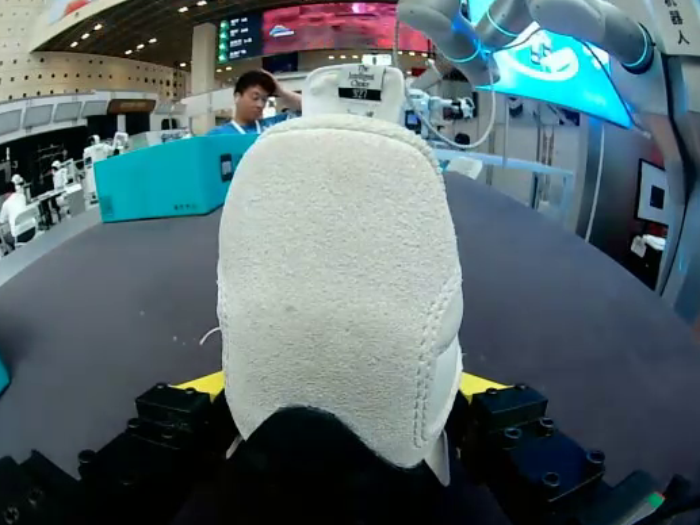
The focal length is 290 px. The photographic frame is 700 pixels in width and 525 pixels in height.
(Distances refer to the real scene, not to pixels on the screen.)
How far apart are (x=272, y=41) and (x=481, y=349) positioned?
6649 millimetres

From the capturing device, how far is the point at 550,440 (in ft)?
0.156

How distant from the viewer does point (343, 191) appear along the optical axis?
55 millimetres

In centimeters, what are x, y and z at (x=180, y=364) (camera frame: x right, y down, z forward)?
(-10.3, 6.3, 14.6)

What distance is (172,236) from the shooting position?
0.356 meters

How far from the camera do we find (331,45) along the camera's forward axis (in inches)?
176.67

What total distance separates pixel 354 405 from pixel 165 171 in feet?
1.710

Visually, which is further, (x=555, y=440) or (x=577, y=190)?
(x=577, y=190)

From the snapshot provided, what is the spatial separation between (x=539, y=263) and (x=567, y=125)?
11.608 feet

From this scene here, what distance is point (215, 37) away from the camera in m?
4.481

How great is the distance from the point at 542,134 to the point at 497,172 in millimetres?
951

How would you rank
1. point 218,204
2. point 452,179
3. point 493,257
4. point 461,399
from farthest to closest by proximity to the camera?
1. point 452,179
2. point 218,204
3. point 493,257
4. point 461,399

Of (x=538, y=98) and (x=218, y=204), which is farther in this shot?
(x=538, y=98)

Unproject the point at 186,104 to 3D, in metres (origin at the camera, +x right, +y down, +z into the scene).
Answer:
(-3.759, -3.659, 5.093)

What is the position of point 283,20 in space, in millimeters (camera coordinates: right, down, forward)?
(-1301, -4896, 4143)

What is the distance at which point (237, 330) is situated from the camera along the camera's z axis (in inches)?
2.34

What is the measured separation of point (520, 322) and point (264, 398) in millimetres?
197

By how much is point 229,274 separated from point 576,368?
20.3 cm

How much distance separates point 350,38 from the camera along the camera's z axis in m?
4.384

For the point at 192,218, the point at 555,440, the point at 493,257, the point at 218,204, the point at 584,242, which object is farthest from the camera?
the point at 218,204

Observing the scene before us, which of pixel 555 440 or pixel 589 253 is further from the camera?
pixel 589 253

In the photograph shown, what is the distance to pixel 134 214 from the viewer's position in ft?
1.474

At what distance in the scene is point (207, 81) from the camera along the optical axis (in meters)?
4.846
